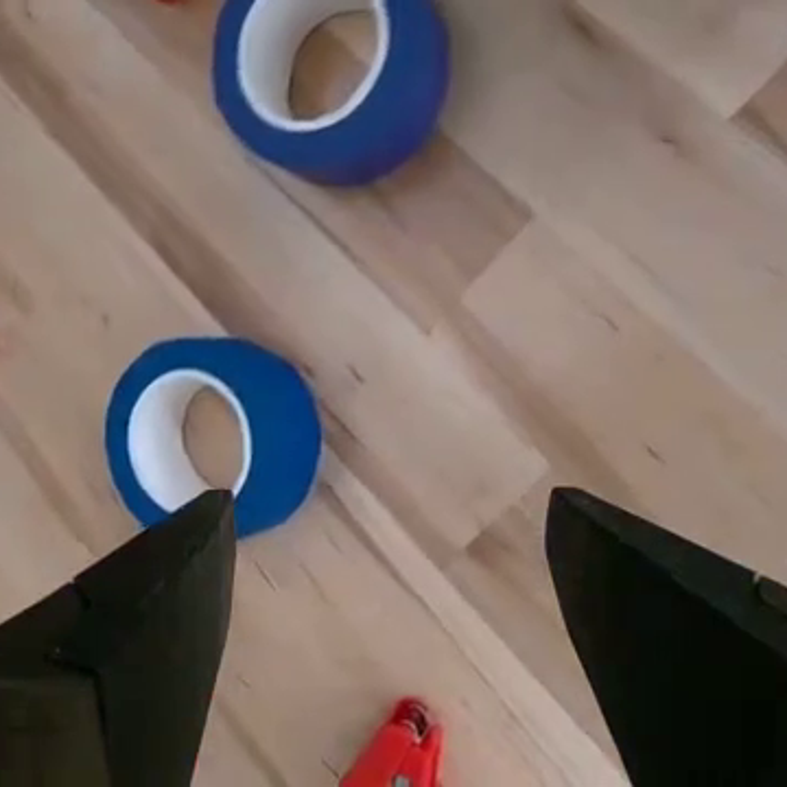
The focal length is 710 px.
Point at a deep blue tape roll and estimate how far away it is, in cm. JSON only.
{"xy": [344, 149], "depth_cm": 18.0}
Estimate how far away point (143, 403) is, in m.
0.210
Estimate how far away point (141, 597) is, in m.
0.070
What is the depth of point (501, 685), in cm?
19.4
